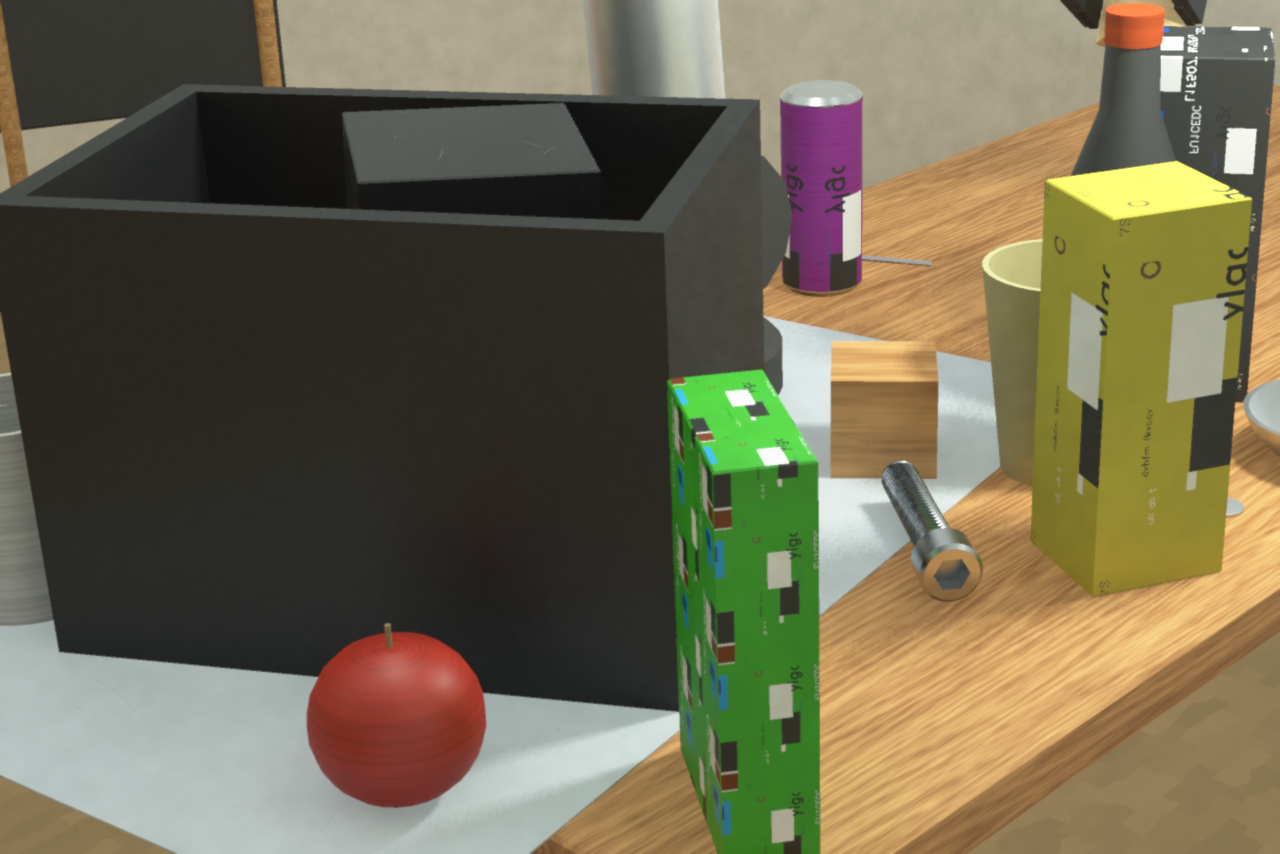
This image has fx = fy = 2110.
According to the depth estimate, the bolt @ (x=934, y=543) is 994 mm from the camera.
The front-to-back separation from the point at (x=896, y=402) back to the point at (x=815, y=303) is 268 mm.
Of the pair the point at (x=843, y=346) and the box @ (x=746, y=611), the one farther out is the point at (x=843, y=346).
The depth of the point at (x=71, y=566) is 969 mm.
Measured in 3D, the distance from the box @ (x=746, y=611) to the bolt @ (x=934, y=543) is 247 mm.
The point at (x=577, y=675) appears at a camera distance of 926 mm.
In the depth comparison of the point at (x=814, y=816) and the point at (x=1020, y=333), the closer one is the point at (x=814, y=816).
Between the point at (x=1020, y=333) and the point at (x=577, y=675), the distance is 309 mm.
